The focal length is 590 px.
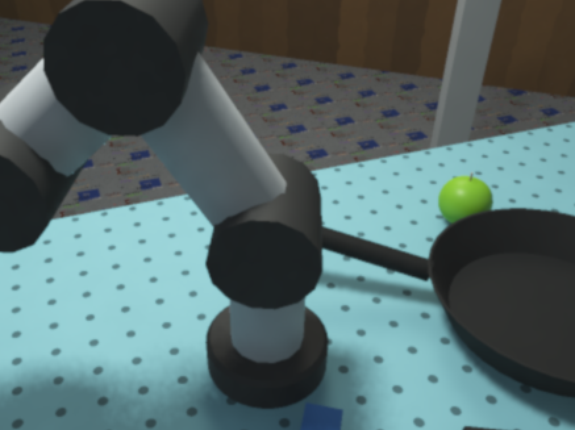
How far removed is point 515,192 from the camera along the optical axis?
0.77 metres

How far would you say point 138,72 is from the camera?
12.88 inches

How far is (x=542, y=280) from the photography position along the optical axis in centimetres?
62.5

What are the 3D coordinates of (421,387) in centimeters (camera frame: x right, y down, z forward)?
(11.5, 14.8, 51.4)

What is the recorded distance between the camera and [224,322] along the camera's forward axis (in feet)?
1.71

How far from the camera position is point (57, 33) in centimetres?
31.5

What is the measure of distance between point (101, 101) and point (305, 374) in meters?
0.27

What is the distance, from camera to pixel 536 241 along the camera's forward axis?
0.66 meters

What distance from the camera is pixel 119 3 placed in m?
0.30

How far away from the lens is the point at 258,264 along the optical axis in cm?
40.6

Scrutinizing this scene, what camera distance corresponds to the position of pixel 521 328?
569 mm

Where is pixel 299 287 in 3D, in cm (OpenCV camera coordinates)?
(0.8, 5.1, 41.7)

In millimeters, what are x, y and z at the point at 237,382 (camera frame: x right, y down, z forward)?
(-41, 135, 473)
